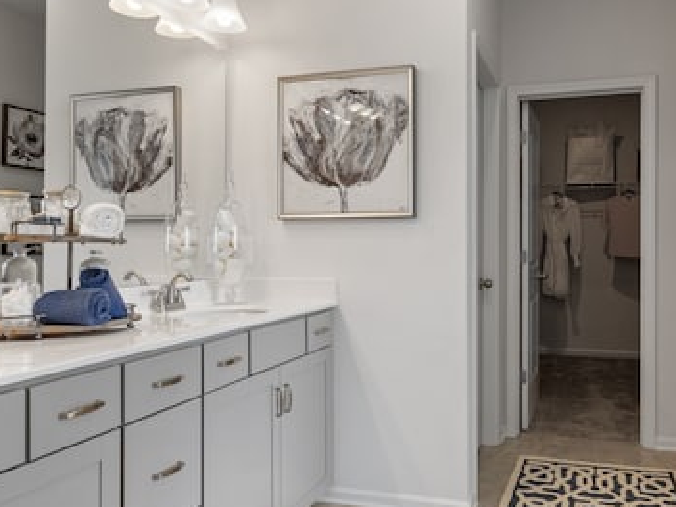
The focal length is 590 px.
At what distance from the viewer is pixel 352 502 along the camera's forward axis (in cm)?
266

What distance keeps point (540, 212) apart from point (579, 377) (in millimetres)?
1563

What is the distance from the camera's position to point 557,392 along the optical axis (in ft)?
14.5

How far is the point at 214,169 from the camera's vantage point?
283 cm

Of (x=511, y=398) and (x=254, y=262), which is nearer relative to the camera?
(x=254, y=262)

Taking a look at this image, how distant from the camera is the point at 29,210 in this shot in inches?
79.5

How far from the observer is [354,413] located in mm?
2677

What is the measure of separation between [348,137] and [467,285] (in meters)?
0.84

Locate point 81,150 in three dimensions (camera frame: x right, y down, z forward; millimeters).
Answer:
(-904, -372, 2267)

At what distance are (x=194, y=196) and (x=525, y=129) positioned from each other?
79.3 inches

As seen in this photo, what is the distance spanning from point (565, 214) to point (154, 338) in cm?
455

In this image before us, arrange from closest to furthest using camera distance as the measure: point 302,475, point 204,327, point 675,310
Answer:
point 204,327 < point 302,475 < point 675,310

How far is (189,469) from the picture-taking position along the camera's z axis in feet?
5.97

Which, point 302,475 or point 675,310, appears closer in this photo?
point 302,475

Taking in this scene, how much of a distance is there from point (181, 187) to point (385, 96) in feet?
3.21

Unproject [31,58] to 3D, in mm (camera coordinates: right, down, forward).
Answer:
(-956, -622, 2015)

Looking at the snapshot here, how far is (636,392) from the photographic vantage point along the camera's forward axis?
4.32 meters

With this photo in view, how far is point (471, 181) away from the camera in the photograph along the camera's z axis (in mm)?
2525

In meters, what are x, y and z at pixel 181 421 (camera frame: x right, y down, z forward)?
(-0.44, 0.48, 1.79)

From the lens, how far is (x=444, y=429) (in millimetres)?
2514

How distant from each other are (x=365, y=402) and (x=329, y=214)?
855mm

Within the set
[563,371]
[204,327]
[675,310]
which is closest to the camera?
[204,327]

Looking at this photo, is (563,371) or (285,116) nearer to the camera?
(285,116)
